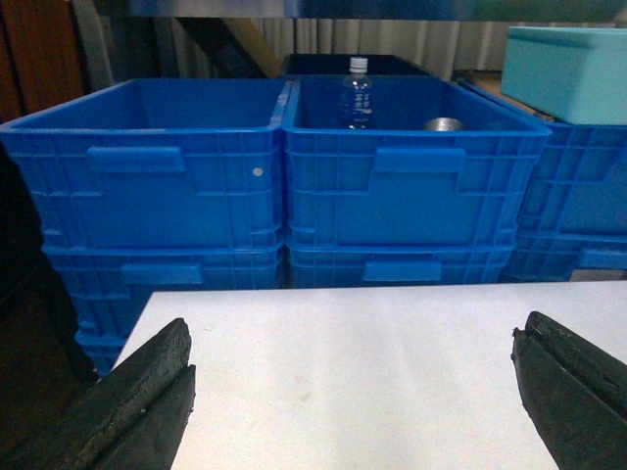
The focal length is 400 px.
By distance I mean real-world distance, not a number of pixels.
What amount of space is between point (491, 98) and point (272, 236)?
1.460 feet

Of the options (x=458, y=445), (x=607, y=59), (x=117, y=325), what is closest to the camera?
(x=458, y=445)

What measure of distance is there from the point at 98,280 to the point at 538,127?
23.60 inches

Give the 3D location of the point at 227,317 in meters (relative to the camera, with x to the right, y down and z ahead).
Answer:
(-0.115, 0.090, 0.481)

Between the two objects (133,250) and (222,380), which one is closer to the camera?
(222,380)

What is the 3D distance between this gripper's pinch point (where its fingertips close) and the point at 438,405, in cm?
32.3

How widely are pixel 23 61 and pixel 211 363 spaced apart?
756 millimetres

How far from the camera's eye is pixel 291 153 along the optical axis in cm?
45.7

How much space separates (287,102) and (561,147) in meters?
0.38

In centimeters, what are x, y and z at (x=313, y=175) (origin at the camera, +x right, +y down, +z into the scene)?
(-1.0, -8.2, 47.3)

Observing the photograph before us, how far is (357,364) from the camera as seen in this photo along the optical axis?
0.42 metres

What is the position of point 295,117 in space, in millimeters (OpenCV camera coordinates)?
(-35, -167, 518)

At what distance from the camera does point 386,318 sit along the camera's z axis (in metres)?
0.48

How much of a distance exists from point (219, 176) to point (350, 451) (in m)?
0.32

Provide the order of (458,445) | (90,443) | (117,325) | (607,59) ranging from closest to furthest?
(90,443), (458,445), (607,59), (117,325)

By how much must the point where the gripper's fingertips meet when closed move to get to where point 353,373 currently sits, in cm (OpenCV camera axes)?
(2.3, 11.2, 31.1)

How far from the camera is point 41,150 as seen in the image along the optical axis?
0.44 m

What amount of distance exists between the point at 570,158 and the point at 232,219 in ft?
1.45

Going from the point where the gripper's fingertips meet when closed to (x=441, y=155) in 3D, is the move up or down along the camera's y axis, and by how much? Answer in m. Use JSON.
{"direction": "up", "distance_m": 0.124}

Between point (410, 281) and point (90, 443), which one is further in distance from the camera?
point (410, 281)

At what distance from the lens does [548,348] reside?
0.09 metres

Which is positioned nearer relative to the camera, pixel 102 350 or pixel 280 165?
pixel 280 165

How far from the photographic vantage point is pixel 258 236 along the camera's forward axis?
0.51 metres

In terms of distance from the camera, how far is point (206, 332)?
459mm

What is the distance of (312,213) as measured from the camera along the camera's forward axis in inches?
19.69

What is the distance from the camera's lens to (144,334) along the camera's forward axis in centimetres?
45.2

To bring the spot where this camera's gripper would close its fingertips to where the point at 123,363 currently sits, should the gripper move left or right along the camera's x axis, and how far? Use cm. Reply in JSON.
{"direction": "left", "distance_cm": 5.1}
